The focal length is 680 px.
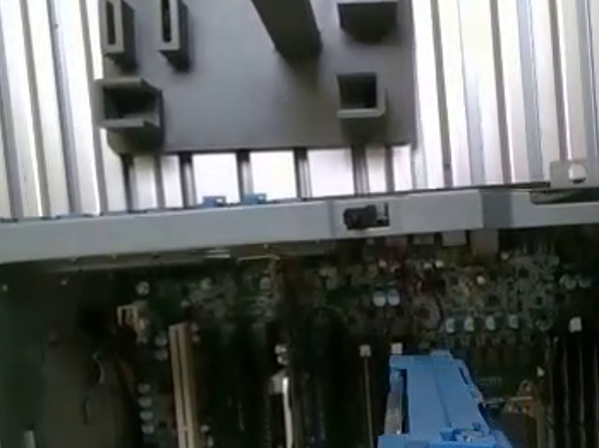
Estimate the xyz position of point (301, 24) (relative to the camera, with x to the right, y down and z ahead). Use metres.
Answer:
(0.002, -0.114, 0.413)

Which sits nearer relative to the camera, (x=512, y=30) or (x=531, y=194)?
(x=531, y=194)

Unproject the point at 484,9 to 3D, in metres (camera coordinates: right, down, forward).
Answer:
(0.127, -0.146, 0.472)

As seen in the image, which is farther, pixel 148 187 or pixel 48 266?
pixel 148 187

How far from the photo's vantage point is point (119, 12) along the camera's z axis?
467 millimetres

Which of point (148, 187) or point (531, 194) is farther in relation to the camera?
point (148, 187)

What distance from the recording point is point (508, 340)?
0.431m

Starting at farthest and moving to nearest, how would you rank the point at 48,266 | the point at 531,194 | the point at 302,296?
1. the point at 302,296
2. the point at 48,266
3. the point at 531,194

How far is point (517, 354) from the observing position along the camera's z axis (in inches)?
16.91

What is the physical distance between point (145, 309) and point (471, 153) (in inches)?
9.48

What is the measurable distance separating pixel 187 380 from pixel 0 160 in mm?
199

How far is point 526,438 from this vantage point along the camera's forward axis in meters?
0.424

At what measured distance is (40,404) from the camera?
35.8 centimetres

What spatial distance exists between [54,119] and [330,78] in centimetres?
19.0

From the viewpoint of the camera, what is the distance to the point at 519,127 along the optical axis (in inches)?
18.06

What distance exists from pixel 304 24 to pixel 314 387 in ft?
0.736

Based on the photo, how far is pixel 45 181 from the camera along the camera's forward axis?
49.1cm

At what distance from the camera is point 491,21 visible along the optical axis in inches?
18.52

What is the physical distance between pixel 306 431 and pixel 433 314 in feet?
0.375

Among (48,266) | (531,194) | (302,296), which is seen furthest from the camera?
(302,296)

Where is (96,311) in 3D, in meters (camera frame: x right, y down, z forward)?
(-0.123, 0.054, 0.428)

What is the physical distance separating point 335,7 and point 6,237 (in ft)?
0.870

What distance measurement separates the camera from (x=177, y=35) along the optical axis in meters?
0.461
